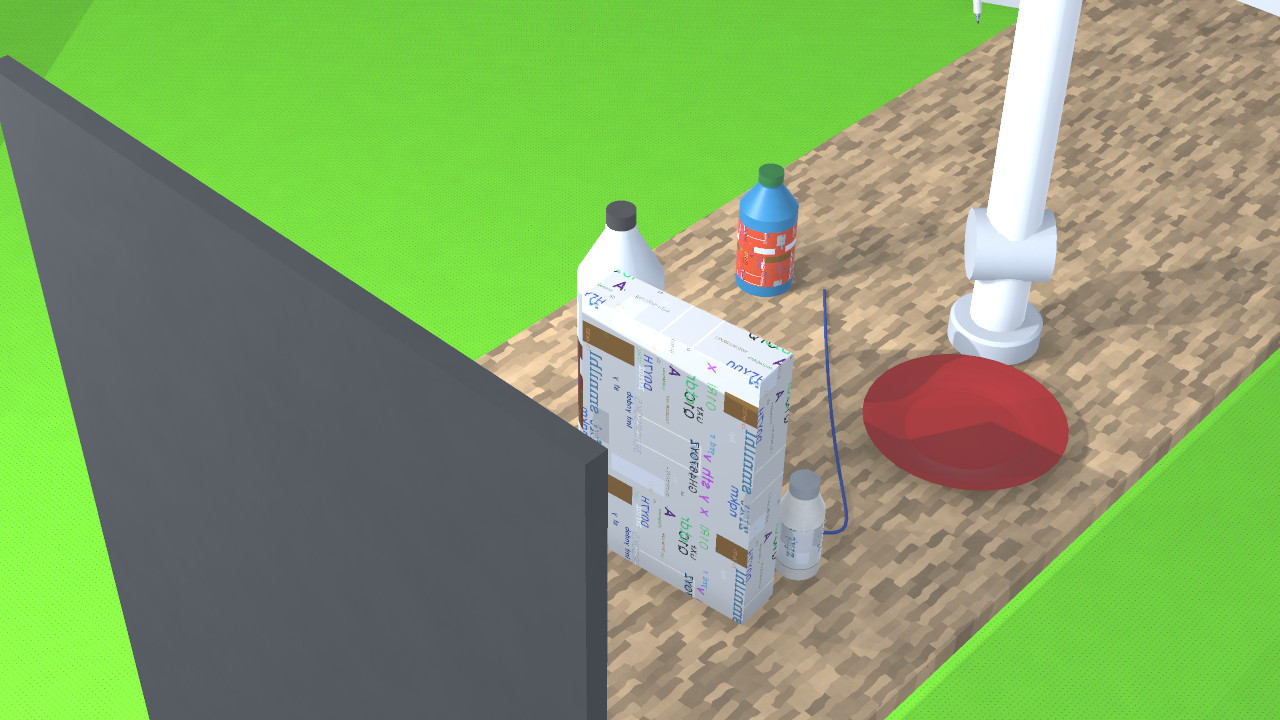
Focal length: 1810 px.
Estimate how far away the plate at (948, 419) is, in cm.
194.1
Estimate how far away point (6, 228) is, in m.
3.781
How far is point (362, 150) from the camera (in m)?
4.026
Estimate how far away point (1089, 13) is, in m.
2.710
